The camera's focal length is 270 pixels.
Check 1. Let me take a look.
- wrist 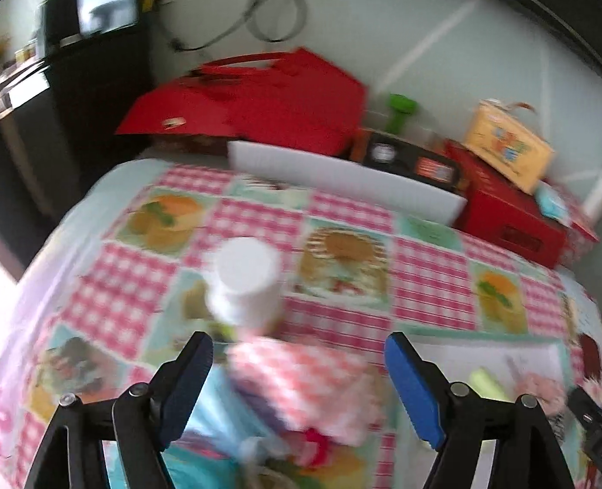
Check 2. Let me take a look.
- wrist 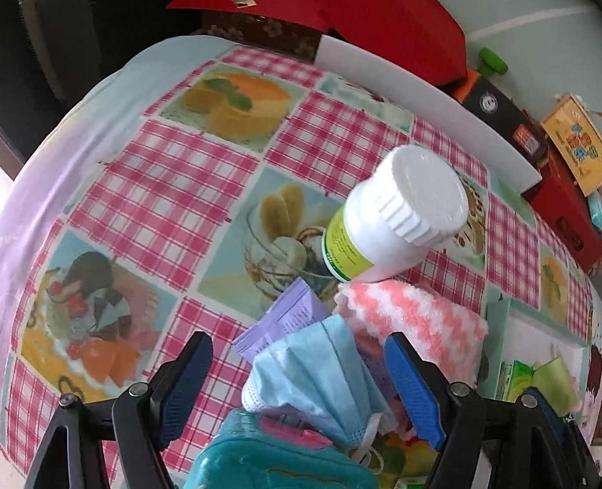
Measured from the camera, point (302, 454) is 79 mm away.
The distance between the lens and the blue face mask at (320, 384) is 124 mm.
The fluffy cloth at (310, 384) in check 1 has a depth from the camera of 170 mm.
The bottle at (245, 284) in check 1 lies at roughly 167 mm from the camera.
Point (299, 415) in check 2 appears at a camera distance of 123 mm.
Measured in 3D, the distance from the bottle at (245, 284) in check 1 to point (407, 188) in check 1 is 335 mm.
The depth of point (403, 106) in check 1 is 525 mm.
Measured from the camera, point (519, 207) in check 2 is 283 mm away.
